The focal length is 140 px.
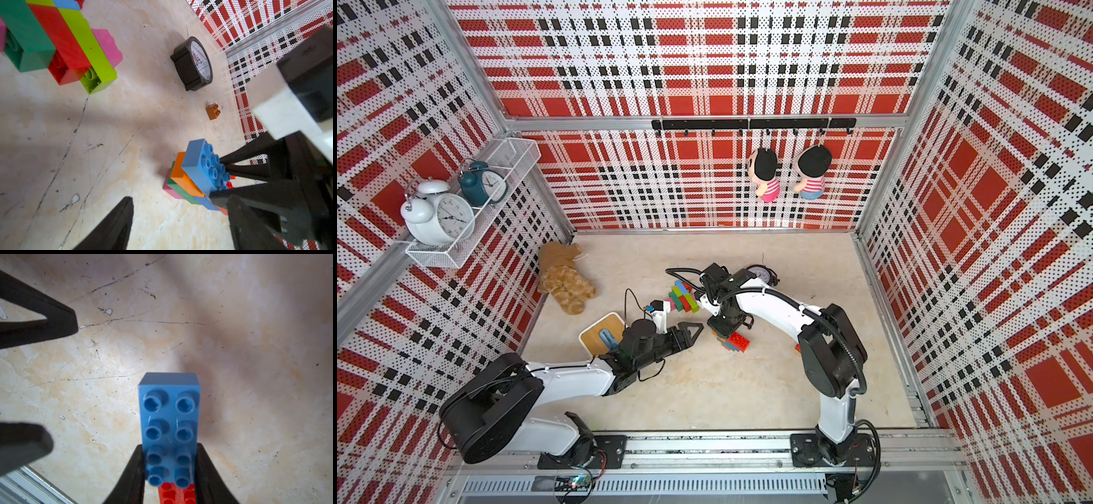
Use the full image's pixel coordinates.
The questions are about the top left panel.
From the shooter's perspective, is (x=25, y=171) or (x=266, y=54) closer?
(x=25, y=171)

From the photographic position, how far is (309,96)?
0.182ft

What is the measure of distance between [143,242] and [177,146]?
0.421 feet

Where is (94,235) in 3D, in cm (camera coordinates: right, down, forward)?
(-3.1, 4.6, 6.6)

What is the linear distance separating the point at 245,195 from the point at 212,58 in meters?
0.491

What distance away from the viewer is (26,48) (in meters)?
0.104

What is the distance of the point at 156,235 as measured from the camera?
17.8cm

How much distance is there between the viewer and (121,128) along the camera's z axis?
17.7 cm

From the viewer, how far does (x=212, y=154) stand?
5.79 inches

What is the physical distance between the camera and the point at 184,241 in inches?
8.23

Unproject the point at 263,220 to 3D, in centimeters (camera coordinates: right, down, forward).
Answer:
(9.1, 8.4, 12.4)

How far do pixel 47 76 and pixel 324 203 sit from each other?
0.234m

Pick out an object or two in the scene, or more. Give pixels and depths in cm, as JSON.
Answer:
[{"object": "brown block", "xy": [213, 111], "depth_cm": 35.2}]

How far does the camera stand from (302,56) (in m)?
0.061

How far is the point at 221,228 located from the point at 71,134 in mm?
320

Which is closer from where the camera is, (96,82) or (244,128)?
(96,82)

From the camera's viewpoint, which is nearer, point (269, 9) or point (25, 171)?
point (25, 171)

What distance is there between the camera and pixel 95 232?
68 millimetres
